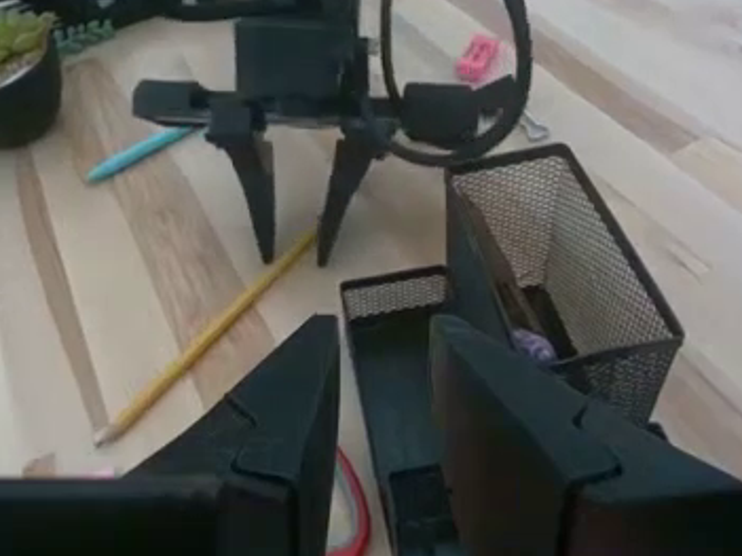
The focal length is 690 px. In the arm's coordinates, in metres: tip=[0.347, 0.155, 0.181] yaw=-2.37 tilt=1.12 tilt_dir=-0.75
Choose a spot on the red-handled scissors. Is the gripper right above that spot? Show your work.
Red-handled scissors: at (347, 533)
Spot straight below the gripper: below the picture
Offset right in the picture: about -0.021 m
Offset up in the picture: about 0.040 m
Picture right, in the arm's axes = (cos(yaw), sin(yaw)) = (cos(-2.37), sin(-2.37)) = (-0.717, -0.697)
Picture up, in the arm's axes = (-sin(yaw), cos(yaw)) = (0.697, -0.717)
Move = offset right * picture right + offset up * picture up = -0.021 * (-0.717, -0.697) + 0.040 * (0.697, -0.717) = (0.043, -0.014) m
Target = tip + move = (0.347, 0.155) + (0.043, -0.014) = (0.390, 0.141) m
Length of the move = sqrt(0.043^2 + (-0.014)^2) = 0.045 m
Lined up (within 0.02 m)? 0.045 >= 0.02, so no
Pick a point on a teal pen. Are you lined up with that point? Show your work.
Teal pen: at (127, 157)
Spot straight below the gripper: below the picture
Offset right in the picture: about -0.165 m
Offset up in the picture: about 0.292 m
Picture right, in the arm's axes = (cos(yaw), sin(yaw)) = (cos(-2.37), sin(-2.37)) = (-0.717, -0.697)
Picture up, in the arm's axes = (-sin(yaw), cos(yaw)) = (0.697, -0.717)
Move = offset right * picture right + offset up * picture up = -0.165 * (-0.717, -0.697) + 0.292 * (0.697, -0.717) = (0.322, -0.094) m
Target = tip + move = (0.347, 0.155) + (0.322, -0.094) = (0.669, 0.061) m
Length of the move = sqrt(0.322^2 + (-0.094)^2) = 0.335 m
Lined up (within 0.02 m)? 0.335 >= 0.02, so no
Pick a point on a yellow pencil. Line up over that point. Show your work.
Yellow pencil: at (220, 324)
Spot straight below the gripper: below the picture
Offset right in the picture: about -0.086 m
Offset up in the picture: about 0.149 m
Picture right, in the arm's axes = (cos(yaw), sin(yaw)) = (cos(-2.37), sin(-2.37)) = (-0.717, -0.697)
Picture up, in the arm's axes = (-sin(yaw), cos(yaw)) = (0.697, -0.717)
Move = offset right * picture right + offset up * picture up = -0.086 * (-0.717, -0.697) + 0.149 * (0.697, -0.717) = (0.166, -0.047) m
Target = tip + move = (0.347, 0.155) + (0.166, -0.047) = (0.513, 0.108) m
Length of the move = sqrt(0.166^2 + (-0.047)^2) = 0.173 m
Lined up already (within 0.02 m)? 0.173 >= 0.02, so no
